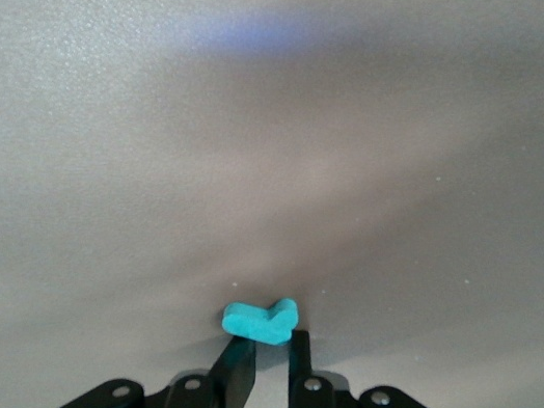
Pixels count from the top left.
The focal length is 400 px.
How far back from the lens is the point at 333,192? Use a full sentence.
The camera sees the point at 333,192 at a depth of 133mm.

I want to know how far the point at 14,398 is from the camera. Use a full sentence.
The scene depth at the point at 14,398 is 169mm.

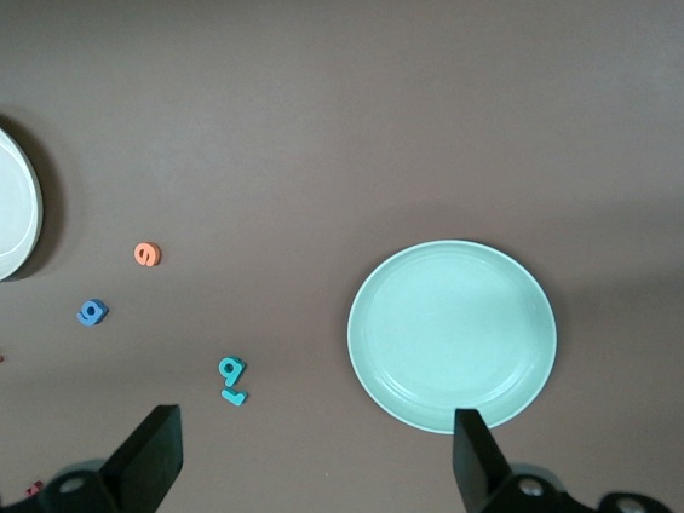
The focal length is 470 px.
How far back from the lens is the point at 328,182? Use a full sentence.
The camera sees the point at 328,182 at a depth of 468mm.

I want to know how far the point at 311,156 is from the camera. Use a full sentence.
The scene depth at the point at 311,156 is 466mm.

